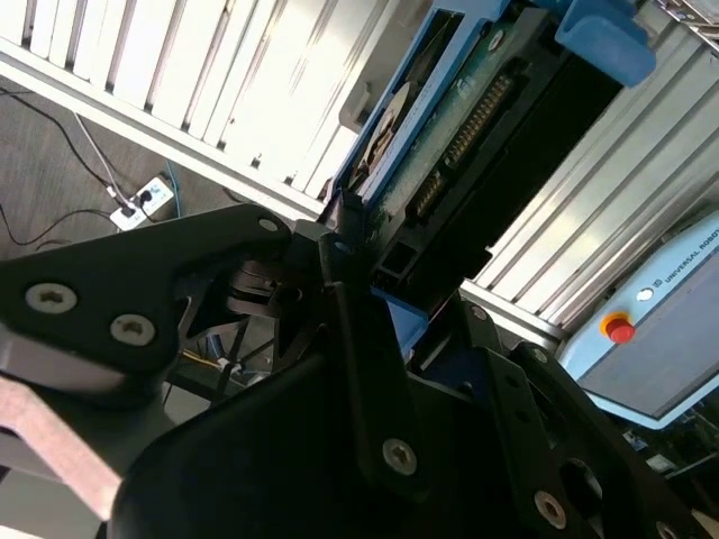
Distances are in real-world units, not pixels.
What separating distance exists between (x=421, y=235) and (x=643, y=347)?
0.58m

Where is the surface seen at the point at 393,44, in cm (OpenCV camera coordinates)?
(3.4, -20.7, 41.1)

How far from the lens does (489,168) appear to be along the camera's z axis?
0.337 feet

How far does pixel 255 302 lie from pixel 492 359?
57mm

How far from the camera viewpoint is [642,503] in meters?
0.08

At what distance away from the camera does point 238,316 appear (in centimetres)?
10.9

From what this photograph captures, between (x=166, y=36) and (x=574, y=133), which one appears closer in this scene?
(x=574, y=133)

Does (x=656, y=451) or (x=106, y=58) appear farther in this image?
(x=656, y=451)

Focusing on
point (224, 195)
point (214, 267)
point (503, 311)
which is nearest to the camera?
point (214, 267)

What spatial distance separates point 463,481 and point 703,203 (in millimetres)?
574

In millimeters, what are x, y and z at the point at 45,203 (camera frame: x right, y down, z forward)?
(-1021, -208, 1443)

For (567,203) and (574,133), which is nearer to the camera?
(574,133)

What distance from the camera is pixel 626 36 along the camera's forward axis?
0.274 ft

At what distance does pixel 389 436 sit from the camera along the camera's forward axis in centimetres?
6.7

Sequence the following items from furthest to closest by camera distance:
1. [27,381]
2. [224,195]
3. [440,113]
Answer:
[224,195] → [440,113] → [27,381]

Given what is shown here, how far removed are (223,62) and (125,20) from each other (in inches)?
3.70

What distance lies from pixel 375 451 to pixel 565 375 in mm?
73

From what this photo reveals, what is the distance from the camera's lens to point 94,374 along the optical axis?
0.203 ft

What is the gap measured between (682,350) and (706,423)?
1592 millimetres

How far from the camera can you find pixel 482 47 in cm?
11.3

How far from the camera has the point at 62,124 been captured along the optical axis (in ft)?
4.30

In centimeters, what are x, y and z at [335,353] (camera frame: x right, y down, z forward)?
(-0.4, 1.6, 8.3)

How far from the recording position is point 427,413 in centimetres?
8.4
